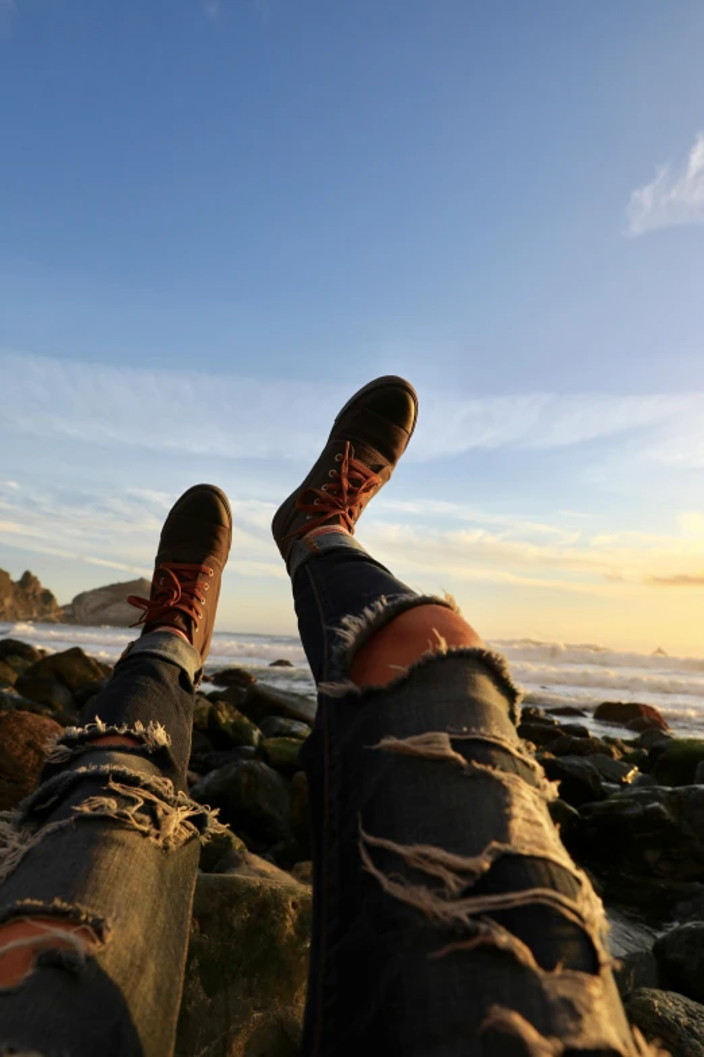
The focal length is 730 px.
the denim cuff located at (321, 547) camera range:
100 cm.
